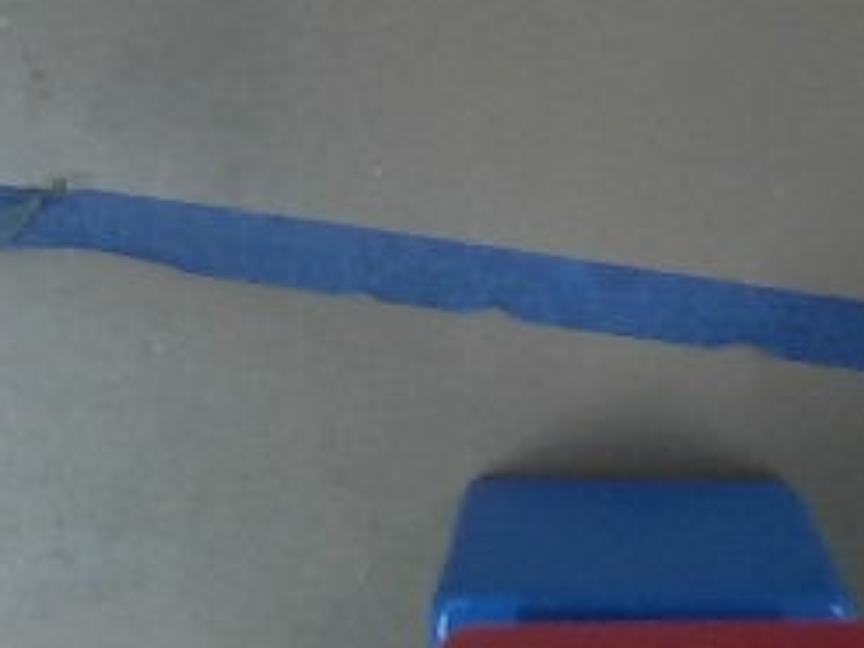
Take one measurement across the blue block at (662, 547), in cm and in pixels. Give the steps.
True size ~ 4.9 cm
Endpoints: (447, 562), (824, 536)
Size in the image = sqrt((824 - 447)**2 + (562 - 536)**2) = 378 px
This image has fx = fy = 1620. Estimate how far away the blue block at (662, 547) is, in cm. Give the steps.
Distance = focal length * true size / size in the image = 1620 * 4.9 / 378 = 21.0 cm
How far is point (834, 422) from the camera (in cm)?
23.1
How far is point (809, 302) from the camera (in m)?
0.226
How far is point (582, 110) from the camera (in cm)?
22.0
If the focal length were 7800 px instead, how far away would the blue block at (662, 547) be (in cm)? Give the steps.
Distance = focal length * true size / size in the image = 7800 * 4.9 / 378 = 101.1 cm
